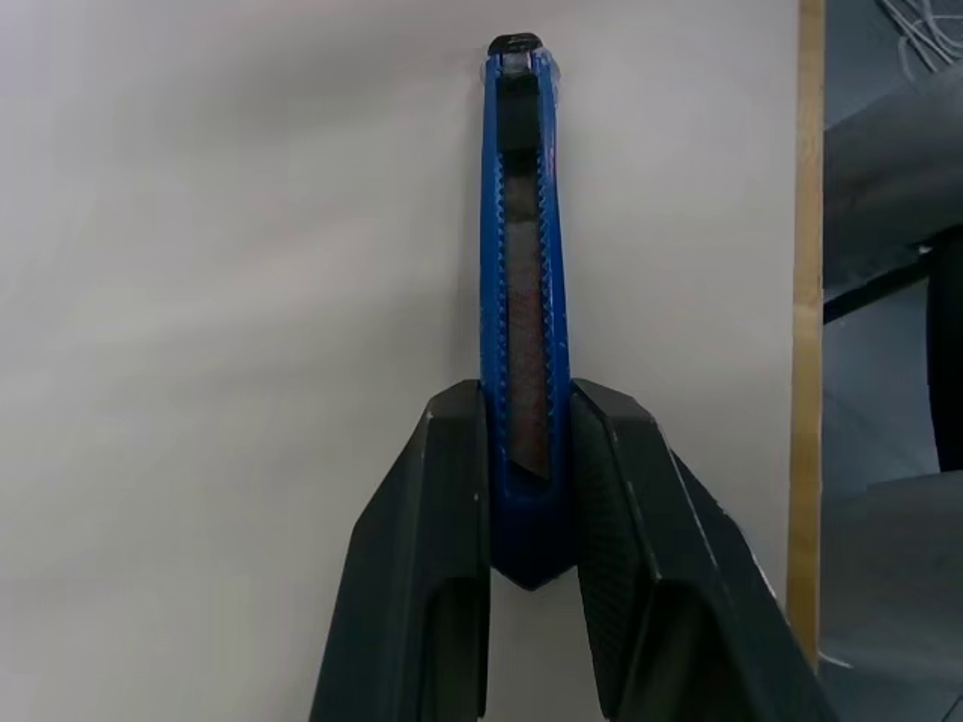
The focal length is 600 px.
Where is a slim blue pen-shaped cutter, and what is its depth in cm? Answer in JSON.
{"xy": [522, 279], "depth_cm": 10.0}
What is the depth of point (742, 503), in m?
0.102
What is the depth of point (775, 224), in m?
0.119
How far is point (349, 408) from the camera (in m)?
0.112
